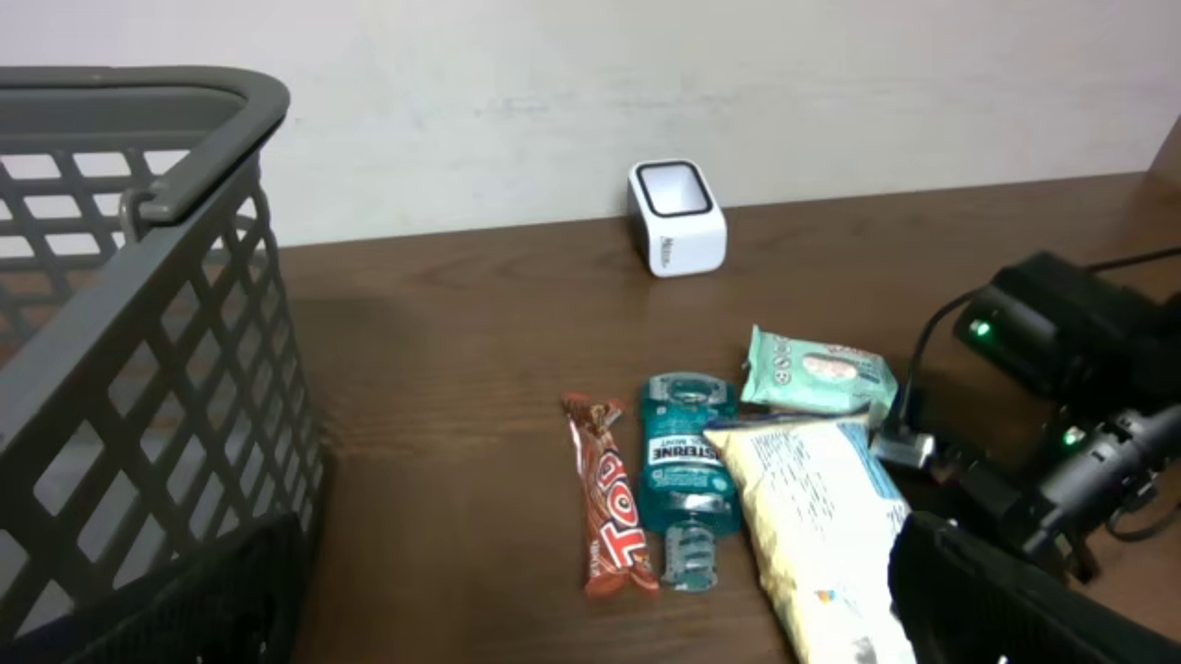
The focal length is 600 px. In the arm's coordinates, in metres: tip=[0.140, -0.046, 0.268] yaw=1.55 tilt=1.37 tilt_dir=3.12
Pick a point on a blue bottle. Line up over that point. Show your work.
Blue bottle: at (691, 509)
Going straight down, the gripper lands: below the image
Offset right in the image ≈ 0.067 m
Offset up in the image ≈ 0.186 m
Image right, in the arm's axes = (cos(yaw), sin(yaw)) = (cos(1.55), sin(1.55)) = (0.021, 1.000)
Image up, in the arm's axes = (-sin(yaw), cos(yaw)) = (-1.000, 0.021)
Move = offset right · image right + offset up · image up = 0.067 · (0.021, 1.000) + 0.186 · (-1.000, 0.021) = (-0.185, 0.071) m
Target = tip + move = (0.140, -0.046) + (-0.185, 0.071) = (-0.045, 0.025) m
Length of the move = √((-0.185)² + 0.071²) = 0.198 m
Lined up before the move (within 0.02 m)? 0.198 ≥ 0.02, so no
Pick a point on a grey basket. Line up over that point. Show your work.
Grey basket: at (161, 445)
Going straight down, the gripper lands: below the image
Offset right in the image ≈ -0.158 m
Offset up in the image ≈ 0.093 m
Image right, in the arm's axes = (cos(yaw), sin(yaw)) = (cos(1.55), sin(1.55)) = (0.021, 1.000)
Image up, in the arm's axes = (-sin(yaw), cos(yaw)) = (-1.000, 0.021)
Move = offset right · image right + offset up · image up = -0.158 · (0.021, 1.000) + 0.093 · (-1.000, 0.021) = (-0.096, -0.156) m
Target = tip + move = (0.140, -0.046) + (-0.096, -0.156) = (0.044, -0.202) m
Length of the move = √((-0.096)² + (-0.156)²) = 0.183 m
Lined up before the move (within 0.02 m)? 0.183 ≥ 0.02, so no
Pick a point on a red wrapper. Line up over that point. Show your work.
Red wrapper: at (617, 545)
Going straight down, the gripper lands: below the image
Offset right in the image ≈ 0.019 m
Offset up in the image ≈ 0.162 m
Image right, in the arm's axes = (cos(yaw), sin(yaw)) = (cos(1.55), sin(1.55)) = (0.021, 1.000)
Image up, in the arm's axes = (-sin(yaw), cos(yaw)) = (-1.000, 0.021)
Move = offset right · image right + offset up · image up = 0.019 · (0.021, 1.000) + 0.162 · (-1.000, 0.021) = (-0.162, 0.022) m
Target = tip + move = (0.140, -0.046) + (-0.162, 0.022) = (-0.022, -0.024) m
Length of the move = √((-0.162)² + 0.022²) = 0.163 m
Lined up before the move (within 0.02 m)? 0.163 ≥ 0.02, so no
